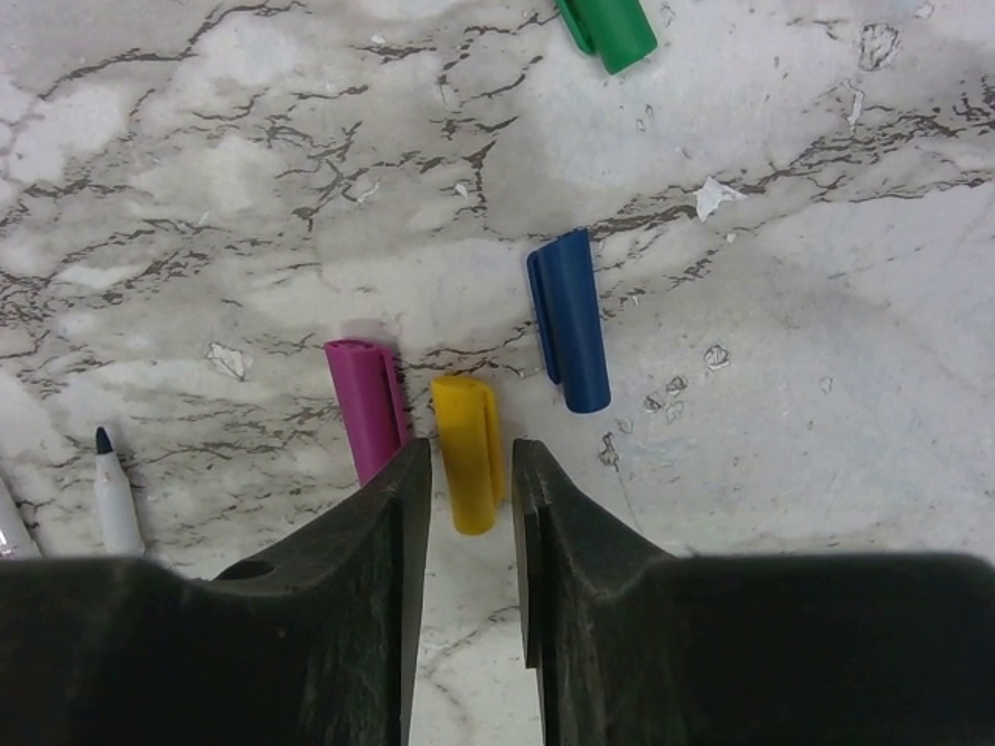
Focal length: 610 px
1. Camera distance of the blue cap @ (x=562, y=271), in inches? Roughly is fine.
5
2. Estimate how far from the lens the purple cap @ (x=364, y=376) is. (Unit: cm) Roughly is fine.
14
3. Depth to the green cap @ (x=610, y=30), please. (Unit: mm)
119
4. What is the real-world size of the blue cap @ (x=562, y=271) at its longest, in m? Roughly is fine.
0.04
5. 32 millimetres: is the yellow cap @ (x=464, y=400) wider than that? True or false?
false
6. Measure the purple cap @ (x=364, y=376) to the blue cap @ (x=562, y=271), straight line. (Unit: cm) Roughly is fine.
5
